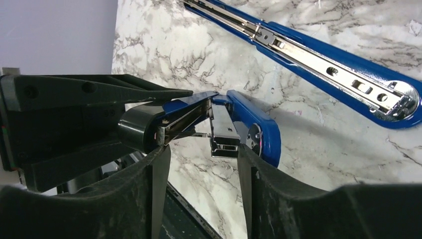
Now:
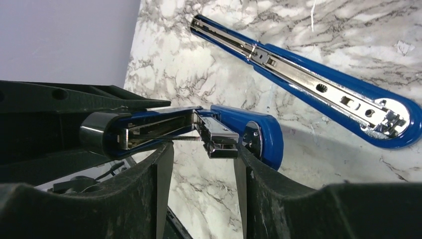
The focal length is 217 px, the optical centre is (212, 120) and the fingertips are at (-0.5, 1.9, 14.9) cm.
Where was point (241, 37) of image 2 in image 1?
[242, 14]
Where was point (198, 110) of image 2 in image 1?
[213, 97]
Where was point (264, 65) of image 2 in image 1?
[270, 46]
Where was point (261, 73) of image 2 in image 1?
[265, 54]
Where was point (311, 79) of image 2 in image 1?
[321, 62]
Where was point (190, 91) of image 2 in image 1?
[188, 72]
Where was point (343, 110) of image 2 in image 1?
[354, 94]
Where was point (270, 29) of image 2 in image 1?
[272, 5]
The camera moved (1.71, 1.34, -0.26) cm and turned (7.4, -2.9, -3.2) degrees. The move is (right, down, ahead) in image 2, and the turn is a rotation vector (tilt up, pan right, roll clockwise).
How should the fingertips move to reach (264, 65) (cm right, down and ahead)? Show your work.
Same point in image 1: (270, 46)
Lens distortion: small
With the camera's turn undone = (270, 46) rotated by (-7.4, 2.9, 3.2) degrees = (283, 79)
Shift in x = 283 − 264 = 19 px
Pixels from centre = 283 − 212 = 71 px
Depth = (focal length × move right − pixels from centre × move ahead) ÷ shift = (217 × 1.71 − 71 × (-0.26)) ÷ 19 = (371.07 − (-18.46)) ÷ 19 = 389.53 ÷ 19 = 20.5 cm
Right of the camera = (x − centre x) × depth ÷ focal length = (264 − 212) × 20.5 ÷ 217 = 4.9 cm
Down from the camera = (y − centre y) × depth ÷ focal length = (65 − 120) × 20.5 ÷ 217 = -5.2 cm
From the fingertips = (right, down, depth) − fingertips = (4.9, -5.2, 20.5) − (-0.5, 1.9, 14.9) = (5.4, -7.1, 5.6) cm
Between the fingers? no
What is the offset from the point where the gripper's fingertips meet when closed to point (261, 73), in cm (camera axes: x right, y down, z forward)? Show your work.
Same point in image 1: (265, 54)
Lens distortion: small
With the camera's turn undone = (265, 54) rotated by (-7.4, 2.9, 3.2) degrees = (278, 86)
Shift in x = 278 − 261 = 17 px
Pixels from centre = 278 − 212 = 66 px
Depth = (focal length × move right − pixels from centre × move ahead) ÷ shift = (217 × 1.71 − 66 × (-0.26)) ÷ 17 = (371.07 − (-17.16)) ÷ 17 = 388.23 ÷ 17 = 22.8 cm
Right of the camera = (x − centre x) × depth ÷ focal length = (261 − 212) × 22.8 ÷ 217 = 5.1 cm
Down from the camera = (y − centre y) × depth ÷ focal length = (73 − 120) × 22.8 ÷ 217 = -4.9 cm
From the fingertips = (right, down, depth) − fingertips = (5.1, -4.9, 22.8) − (-0.5, 1.9, 14.9) = (5.6, -6.8, 7.9) cm
Between the fingers? no
